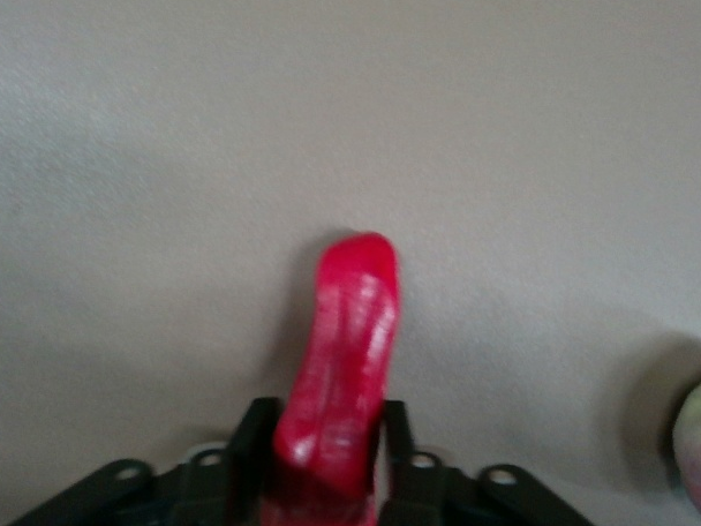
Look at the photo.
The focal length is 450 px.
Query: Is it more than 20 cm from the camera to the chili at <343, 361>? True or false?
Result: False.
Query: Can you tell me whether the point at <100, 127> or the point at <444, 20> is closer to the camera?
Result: The point at <100, 127>.
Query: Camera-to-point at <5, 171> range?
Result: 13.0 cm.
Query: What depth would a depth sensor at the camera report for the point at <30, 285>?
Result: 13.2 cm.
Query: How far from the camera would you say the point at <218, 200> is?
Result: 14.4 cm.
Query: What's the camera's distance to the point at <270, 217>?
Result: 14.8 cm.
